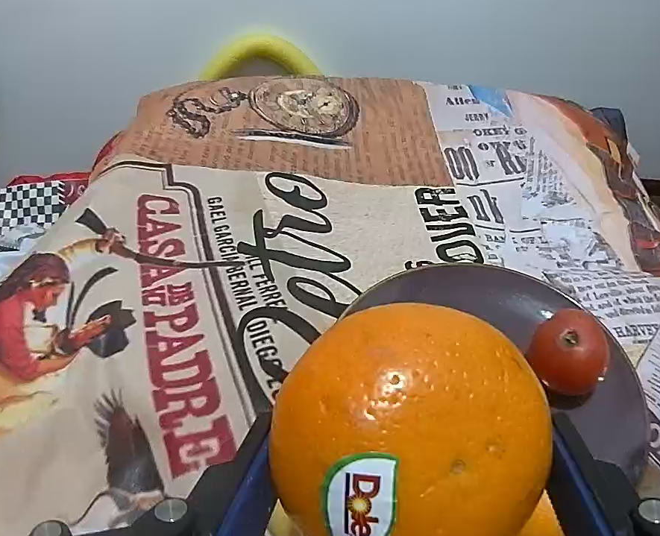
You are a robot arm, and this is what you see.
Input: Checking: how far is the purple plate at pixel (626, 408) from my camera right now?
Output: Somewhere near 218mm.
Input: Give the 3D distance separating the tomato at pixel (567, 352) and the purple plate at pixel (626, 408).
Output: roughly 59mm
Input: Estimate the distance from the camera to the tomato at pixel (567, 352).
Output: I'd estimate 217mm.
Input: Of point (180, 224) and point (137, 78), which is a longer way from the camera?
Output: Point (137, 78), it's more distant.
